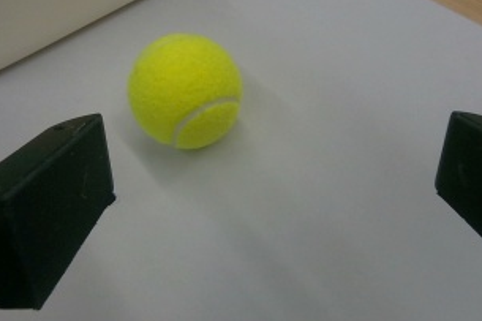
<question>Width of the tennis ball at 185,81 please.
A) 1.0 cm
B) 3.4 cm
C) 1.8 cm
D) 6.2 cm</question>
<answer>D) 6.2 cm</answer>
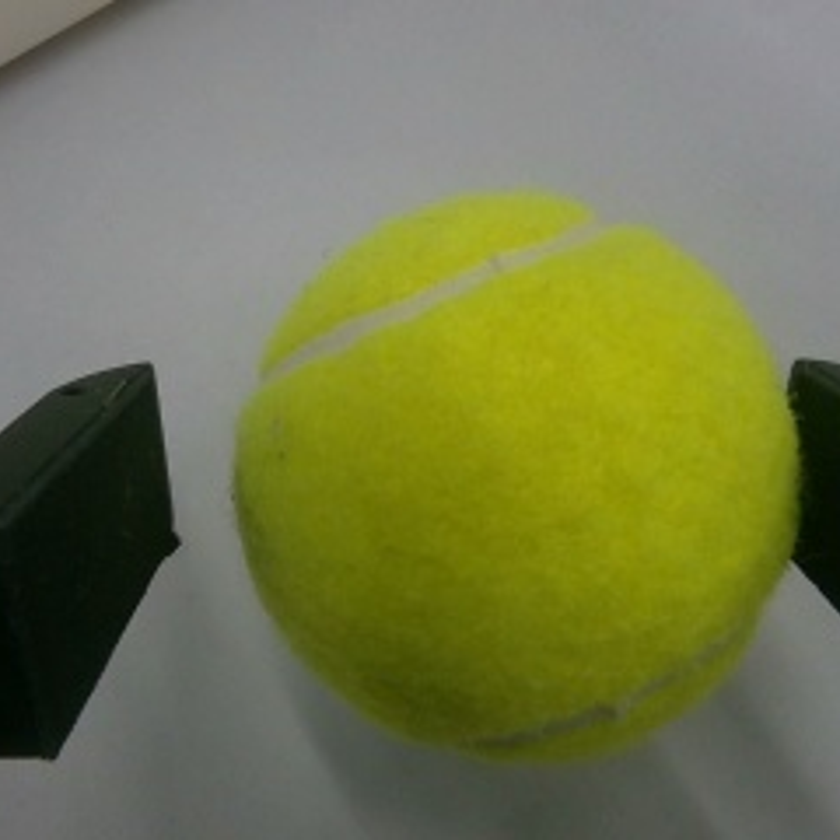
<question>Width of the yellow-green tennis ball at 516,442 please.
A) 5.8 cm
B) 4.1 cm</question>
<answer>A) 5.8 cm</answer>
